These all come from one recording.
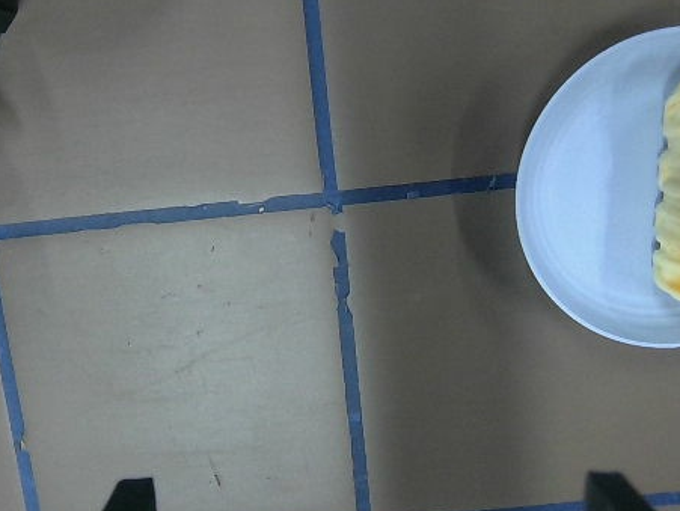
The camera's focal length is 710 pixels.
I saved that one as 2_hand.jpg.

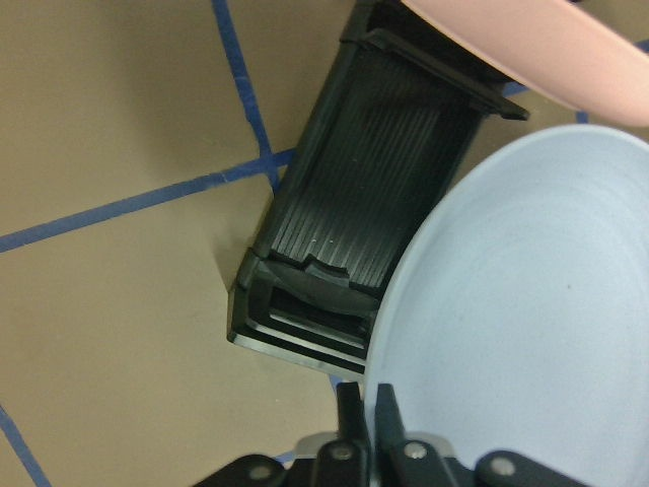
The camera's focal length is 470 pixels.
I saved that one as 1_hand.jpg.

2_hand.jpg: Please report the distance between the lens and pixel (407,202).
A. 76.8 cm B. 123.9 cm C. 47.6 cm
C
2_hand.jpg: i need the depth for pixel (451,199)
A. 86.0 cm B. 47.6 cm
B
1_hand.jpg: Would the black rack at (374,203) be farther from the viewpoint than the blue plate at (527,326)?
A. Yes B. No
A
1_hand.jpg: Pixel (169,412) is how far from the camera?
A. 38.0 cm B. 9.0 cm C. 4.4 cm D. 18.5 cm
A
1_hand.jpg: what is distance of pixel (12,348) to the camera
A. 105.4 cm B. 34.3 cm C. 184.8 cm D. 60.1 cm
B
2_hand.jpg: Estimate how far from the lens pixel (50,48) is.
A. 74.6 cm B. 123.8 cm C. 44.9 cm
C
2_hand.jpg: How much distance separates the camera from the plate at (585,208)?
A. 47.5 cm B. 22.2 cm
A
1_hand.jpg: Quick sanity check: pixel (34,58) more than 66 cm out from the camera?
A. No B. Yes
A
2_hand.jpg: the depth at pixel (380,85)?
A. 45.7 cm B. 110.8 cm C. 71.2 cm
A
